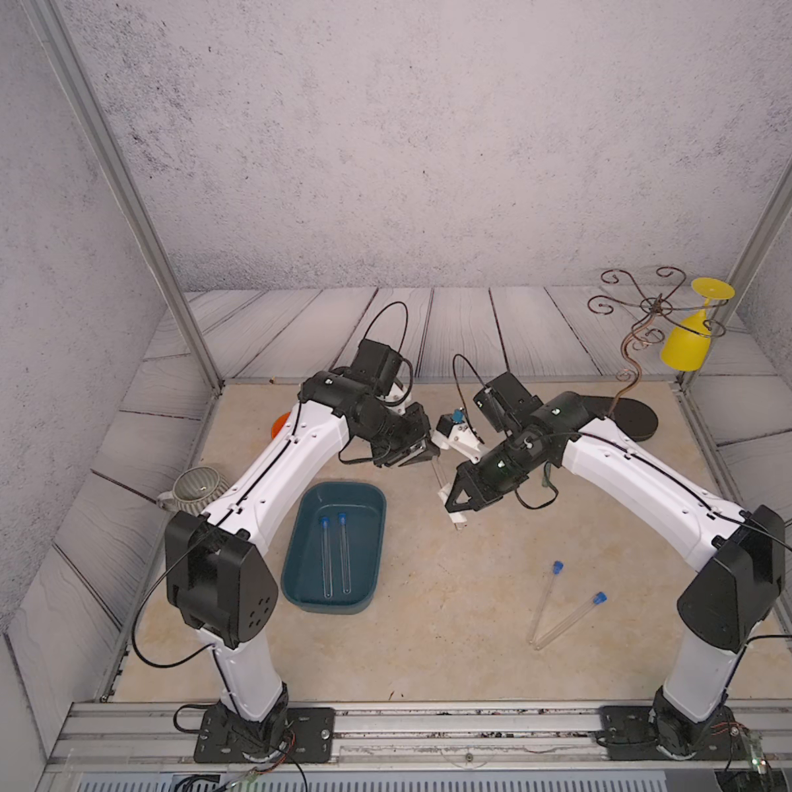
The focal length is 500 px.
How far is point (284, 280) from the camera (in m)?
1.067
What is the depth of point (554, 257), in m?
1.030
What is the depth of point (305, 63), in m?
0.776
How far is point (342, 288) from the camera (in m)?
1.085
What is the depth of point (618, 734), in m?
0.739
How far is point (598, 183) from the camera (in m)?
0.914
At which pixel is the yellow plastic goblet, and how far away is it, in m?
(685, 347), 0.992 m
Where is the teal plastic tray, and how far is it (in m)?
(334, 550), 0.937 m
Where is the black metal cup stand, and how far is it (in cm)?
(654, 314), 92.3 cm
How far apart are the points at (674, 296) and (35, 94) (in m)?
1.078
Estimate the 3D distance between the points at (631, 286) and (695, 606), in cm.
65.8
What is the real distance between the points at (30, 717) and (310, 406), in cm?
60.6
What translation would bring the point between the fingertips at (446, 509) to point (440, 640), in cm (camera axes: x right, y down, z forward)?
-0.7, 23.3, 7.1
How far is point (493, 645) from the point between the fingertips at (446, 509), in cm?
26.1
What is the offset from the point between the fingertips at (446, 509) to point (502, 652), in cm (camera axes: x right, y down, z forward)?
9.6, 24.8, 5.9
